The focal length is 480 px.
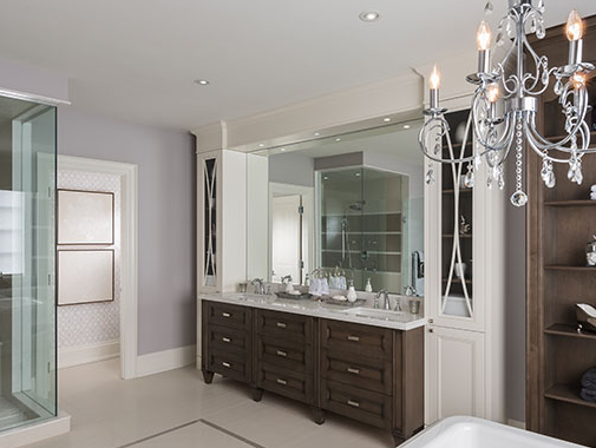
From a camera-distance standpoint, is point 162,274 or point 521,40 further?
point 162,274

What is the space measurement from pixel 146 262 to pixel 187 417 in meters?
1.85

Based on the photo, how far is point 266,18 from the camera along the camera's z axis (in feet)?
8.80

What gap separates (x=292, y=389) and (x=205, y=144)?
8.99 feet

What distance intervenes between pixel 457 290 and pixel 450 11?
1732mm

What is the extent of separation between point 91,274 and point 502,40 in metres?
5.50

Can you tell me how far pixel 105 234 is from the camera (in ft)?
19.7

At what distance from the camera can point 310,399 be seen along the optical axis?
376cm

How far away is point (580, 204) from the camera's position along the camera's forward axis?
270 cm

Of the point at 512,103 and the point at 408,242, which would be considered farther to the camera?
the point at 408,242

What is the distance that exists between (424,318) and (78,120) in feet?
11.9

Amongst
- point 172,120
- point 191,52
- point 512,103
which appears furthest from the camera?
point 172,120

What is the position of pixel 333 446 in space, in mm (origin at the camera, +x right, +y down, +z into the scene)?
(248, 1549, 3314)

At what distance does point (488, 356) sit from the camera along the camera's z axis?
119 inches

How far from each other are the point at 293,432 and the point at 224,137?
9.59 feet

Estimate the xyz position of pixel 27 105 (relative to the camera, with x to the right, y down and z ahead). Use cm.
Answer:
(-193, -85, 359)

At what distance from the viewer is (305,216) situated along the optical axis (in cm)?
465

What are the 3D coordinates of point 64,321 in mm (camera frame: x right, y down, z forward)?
(-2637, 1106, 5570)

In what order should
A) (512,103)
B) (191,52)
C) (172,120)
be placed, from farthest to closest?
(172,120) > (191,52) > (512,103)

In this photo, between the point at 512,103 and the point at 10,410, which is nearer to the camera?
the point at 512,103

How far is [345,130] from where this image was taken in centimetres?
411

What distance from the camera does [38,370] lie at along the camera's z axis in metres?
3.60

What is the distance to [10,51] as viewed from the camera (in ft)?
10.7
